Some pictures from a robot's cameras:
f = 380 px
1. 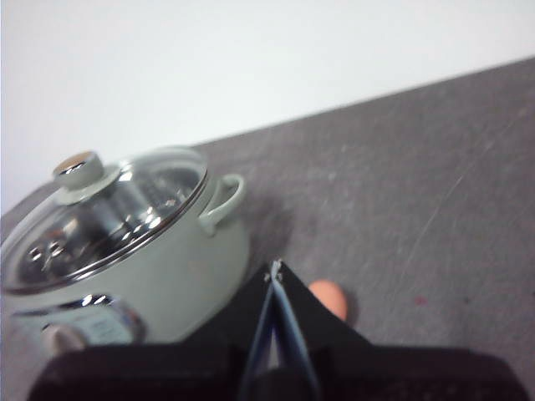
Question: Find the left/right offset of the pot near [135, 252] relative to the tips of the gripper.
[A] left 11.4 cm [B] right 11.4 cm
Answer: [A]

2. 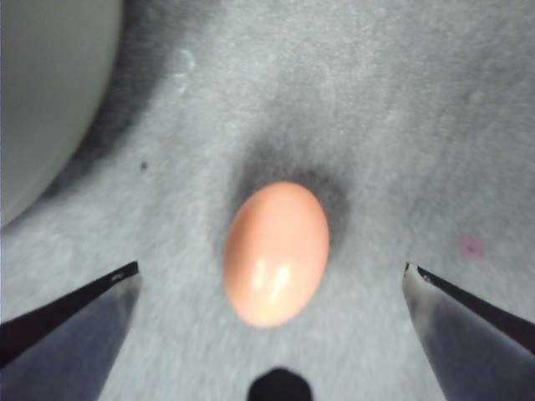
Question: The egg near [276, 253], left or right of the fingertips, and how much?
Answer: right 0.1 cm

